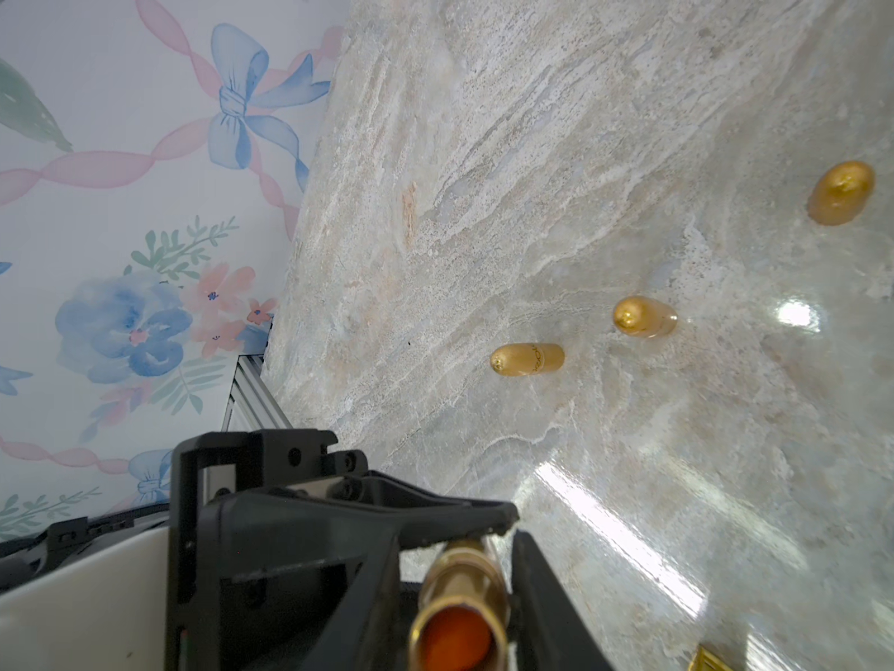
[request] Along its longest axis, how long is the gold cap at pixel (843, 189), in centimetres?
[reply] roughly 3.2 cm
[request] open gripper how much for the gold cap at pixel (843, 189), in centimetres?
[reply] roughly 2.2 cm
